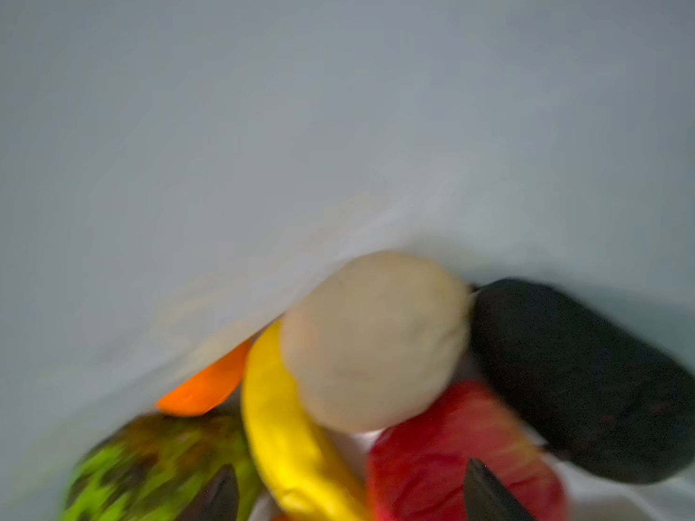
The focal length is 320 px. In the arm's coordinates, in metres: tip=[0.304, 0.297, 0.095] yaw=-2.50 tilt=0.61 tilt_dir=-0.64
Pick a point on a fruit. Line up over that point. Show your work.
Fruit: at (608, 398)
Going straight down, the gripper lands at: (361, 434)
Offset right in the picture ≈ 0.090 m
Offset up in the picture ≈ 0.017 m
Picture right, in the arm's axes = (cos(yaw), sin(yaw)) = (cos(-2.50), sin(-2.50)) = (-0.801, -0.598)
Picture up, in the arm's axes = (-sin(yaw), cos(yaw)) = (0.598, -0.801)
Move = offset right · picture right + offset up · picture up = 0.090 · (-0.801, -0.598) + 0.017 · (0.598, -0.801) = (-0.062, -0.067) m
Goal = tip + move = (0.304, 0.297) + (-0.062, -0.067) = (0.242, 0.230) m
Distance to move = √((-0.062)² + (-0.067)²) = 0.091 m
Lined up already (within 0.02 m)? 0.091 ≥ 0.02, so no
